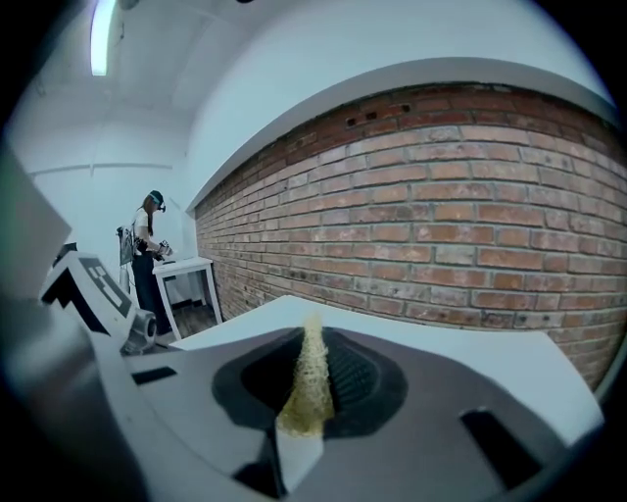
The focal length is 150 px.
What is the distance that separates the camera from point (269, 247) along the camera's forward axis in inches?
29.42

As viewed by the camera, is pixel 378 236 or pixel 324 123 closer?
pixel 378 236

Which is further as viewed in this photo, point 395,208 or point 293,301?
point 293,301

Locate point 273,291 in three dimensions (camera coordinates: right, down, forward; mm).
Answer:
(-222, 210, 778)

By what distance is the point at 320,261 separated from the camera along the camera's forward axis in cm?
57.0

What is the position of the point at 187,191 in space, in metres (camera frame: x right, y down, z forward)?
(-1.500, -0.728, 1.358)

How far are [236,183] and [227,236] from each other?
1.343ft

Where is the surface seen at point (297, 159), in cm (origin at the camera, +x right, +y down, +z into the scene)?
(-7.5, -40.8, 57.8)

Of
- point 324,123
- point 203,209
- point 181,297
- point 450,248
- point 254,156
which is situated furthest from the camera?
point 181,297

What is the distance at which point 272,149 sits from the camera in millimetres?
658

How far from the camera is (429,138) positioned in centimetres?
29.6

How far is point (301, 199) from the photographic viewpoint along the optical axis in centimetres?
59.1

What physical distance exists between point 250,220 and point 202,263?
3.071 feet

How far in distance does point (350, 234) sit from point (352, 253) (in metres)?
0.063

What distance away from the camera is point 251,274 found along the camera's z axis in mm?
897

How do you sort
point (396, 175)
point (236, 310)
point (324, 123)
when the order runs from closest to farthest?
point (396, 175)
point (324, 123)
point (236, 310)

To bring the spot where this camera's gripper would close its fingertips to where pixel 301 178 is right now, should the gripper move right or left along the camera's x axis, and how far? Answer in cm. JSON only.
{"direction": "left", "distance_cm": 4.8}

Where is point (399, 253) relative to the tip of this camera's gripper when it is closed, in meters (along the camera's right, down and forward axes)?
(0.257, -0.052, 0.295)

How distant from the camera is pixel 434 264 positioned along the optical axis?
0.345 m

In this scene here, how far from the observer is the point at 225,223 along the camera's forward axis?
41.62 inches

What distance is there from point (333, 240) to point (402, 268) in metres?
0.246

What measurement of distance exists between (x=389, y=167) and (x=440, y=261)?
0.310 meters

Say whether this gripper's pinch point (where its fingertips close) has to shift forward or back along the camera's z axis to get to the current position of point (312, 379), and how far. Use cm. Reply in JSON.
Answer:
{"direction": "back", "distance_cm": 2.3}

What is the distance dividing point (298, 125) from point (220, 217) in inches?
37.95

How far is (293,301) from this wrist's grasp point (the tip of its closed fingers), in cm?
39.4

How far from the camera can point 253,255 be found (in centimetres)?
85.5

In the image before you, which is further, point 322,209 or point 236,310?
point 236,310
